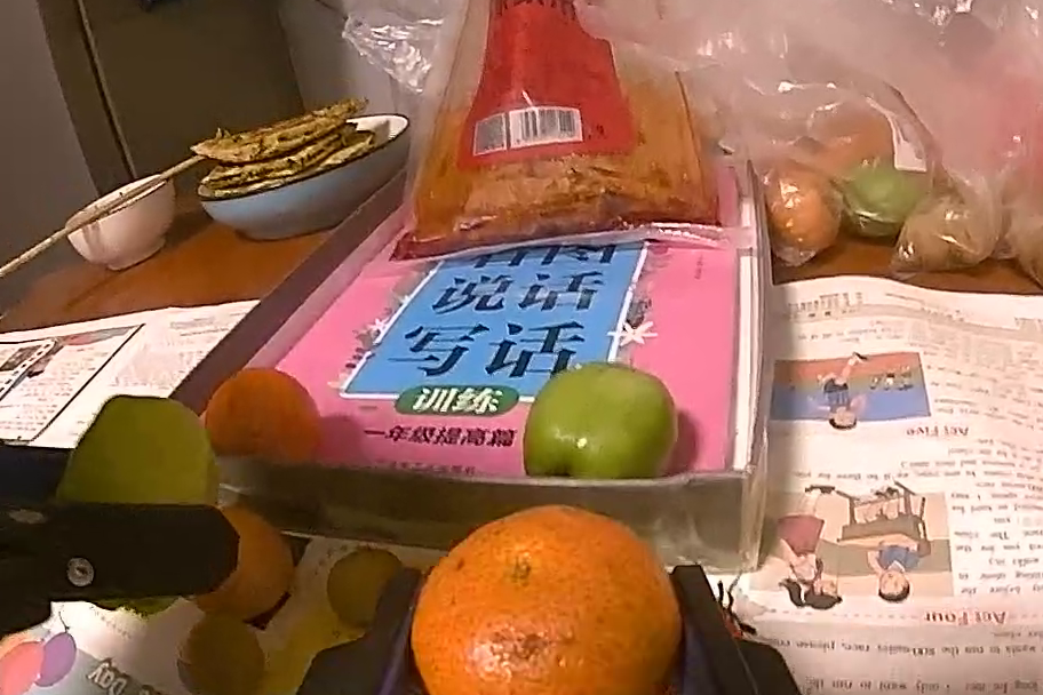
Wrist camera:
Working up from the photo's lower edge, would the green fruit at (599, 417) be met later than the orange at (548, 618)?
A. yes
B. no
A. yes
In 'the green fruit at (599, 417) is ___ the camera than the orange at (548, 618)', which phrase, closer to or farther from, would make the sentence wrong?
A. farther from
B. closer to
B. closer to
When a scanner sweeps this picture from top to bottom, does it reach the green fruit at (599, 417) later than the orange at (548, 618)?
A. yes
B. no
B. no
